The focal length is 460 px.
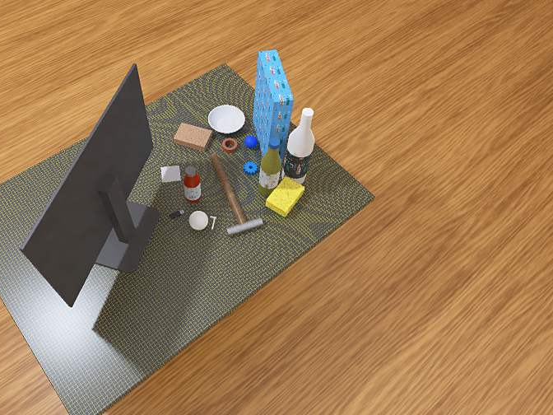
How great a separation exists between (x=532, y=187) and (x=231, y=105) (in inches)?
64.48

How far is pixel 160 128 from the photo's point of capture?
1553 millimetres

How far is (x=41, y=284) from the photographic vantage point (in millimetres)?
1232

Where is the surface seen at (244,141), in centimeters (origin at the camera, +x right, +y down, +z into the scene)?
(-10.6, -22.0, 152.5)

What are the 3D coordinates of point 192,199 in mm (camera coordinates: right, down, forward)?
(-256, -24, 1398)

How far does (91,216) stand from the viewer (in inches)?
42.90

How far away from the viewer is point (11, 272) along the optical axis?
124.0cm

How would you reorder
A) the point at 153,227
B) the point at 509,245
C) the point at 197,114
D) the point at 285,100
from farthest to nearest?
the point at 509,245, the point at 197,114, the point at 153,227, the point at 285,100

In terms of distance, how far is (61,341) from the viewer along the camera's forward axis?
116.1 centimetres

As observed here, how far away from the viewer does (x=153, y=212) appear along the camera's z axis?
1373 millimetres

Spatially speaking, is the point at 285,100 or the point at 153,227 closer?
the point at 285,100

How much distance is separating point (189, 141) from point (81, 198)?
21.83 inches

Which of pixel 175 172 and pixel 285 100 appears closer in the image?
pixel 285 100

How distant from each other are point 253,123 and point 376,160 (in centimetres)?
96.4

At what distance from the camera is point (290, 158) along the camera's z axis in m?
1.377

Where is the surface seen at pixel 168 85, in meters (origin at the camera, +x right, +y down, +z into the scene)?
(-0.597, -0.674, 2.504)

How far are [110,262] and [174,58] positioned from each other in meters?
1.680

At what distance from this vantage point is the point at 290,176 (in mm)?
1447

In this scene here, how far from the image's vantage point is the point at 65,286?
1048 mm

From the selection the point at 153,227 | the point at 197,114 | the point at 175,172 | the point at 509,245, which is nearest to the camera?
the point at 153,227

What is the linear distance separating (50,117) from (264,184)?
1503 mm

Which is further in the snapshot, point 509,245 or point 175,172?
point 509,245

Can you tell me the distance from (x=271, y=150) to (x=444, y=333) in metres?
1.166
